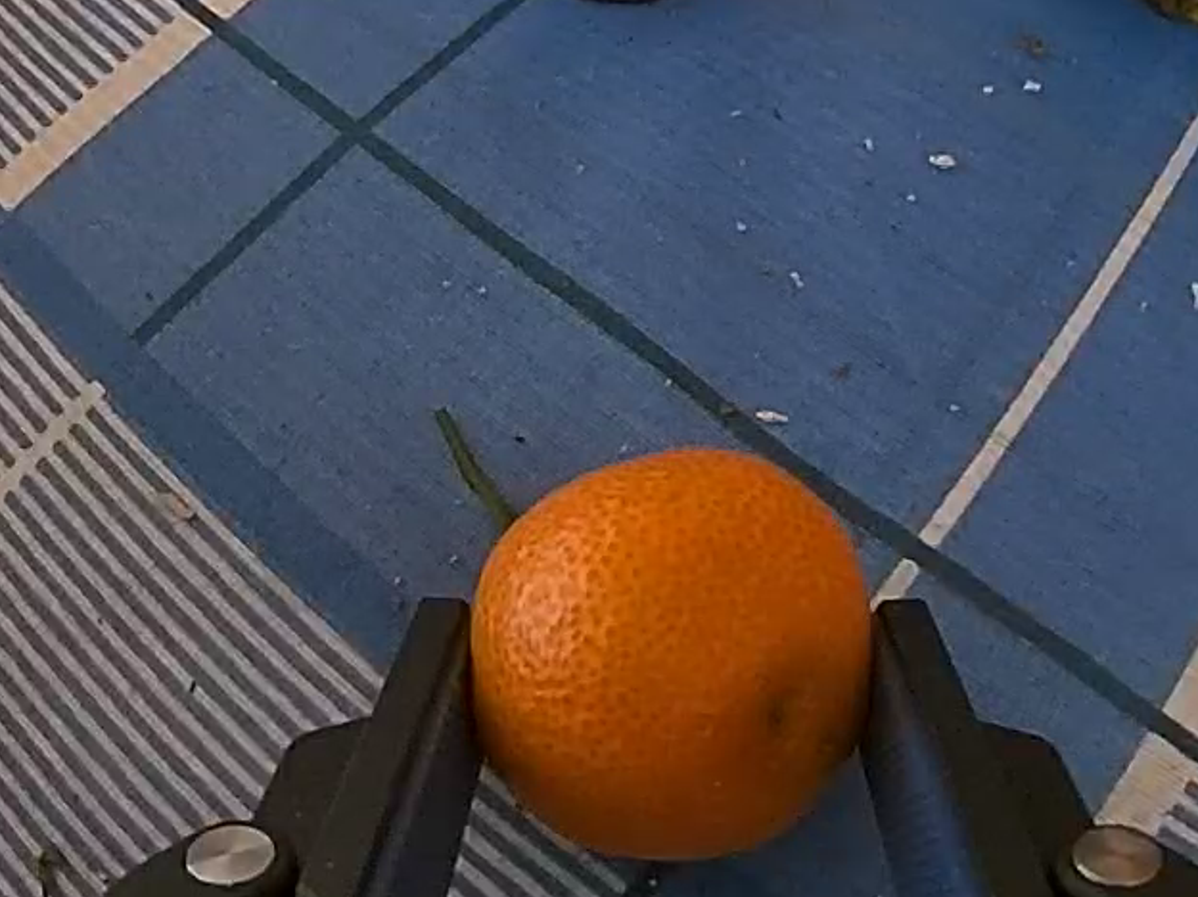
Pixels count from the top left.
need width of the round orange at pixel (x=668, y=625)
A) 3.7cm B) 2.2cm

A

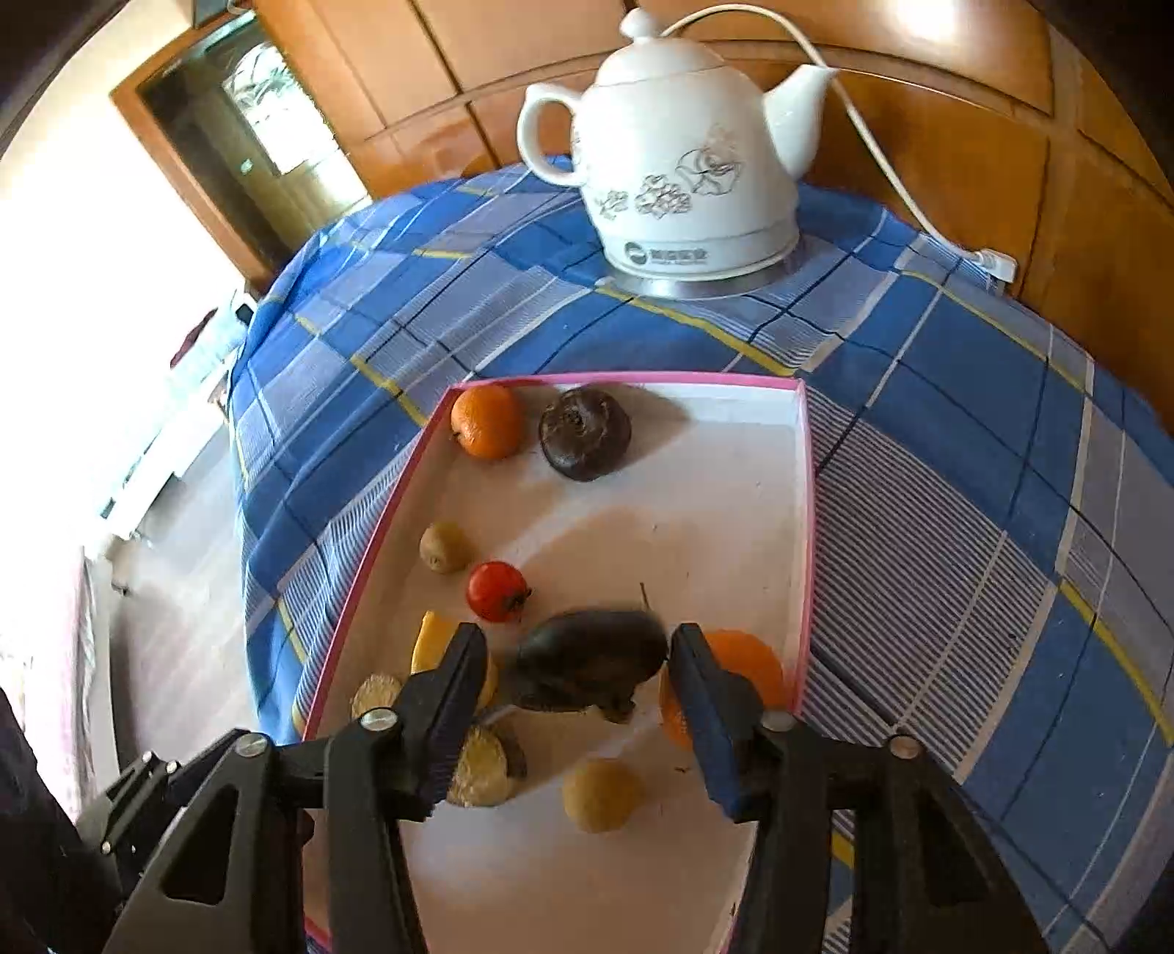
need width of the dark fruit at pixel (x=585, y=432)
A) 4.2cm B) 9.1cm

A

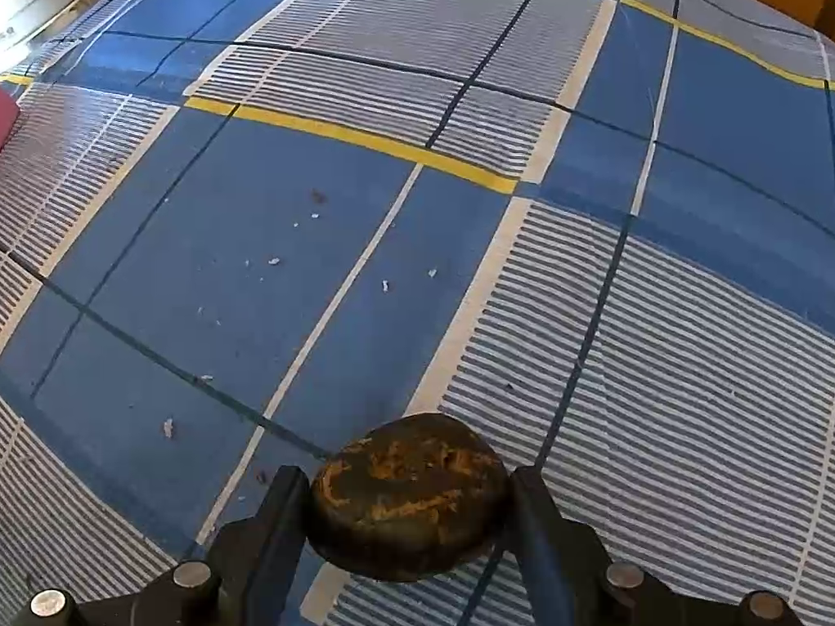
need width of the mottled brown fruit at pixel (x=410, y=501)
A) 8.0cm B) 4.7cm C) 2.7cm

B

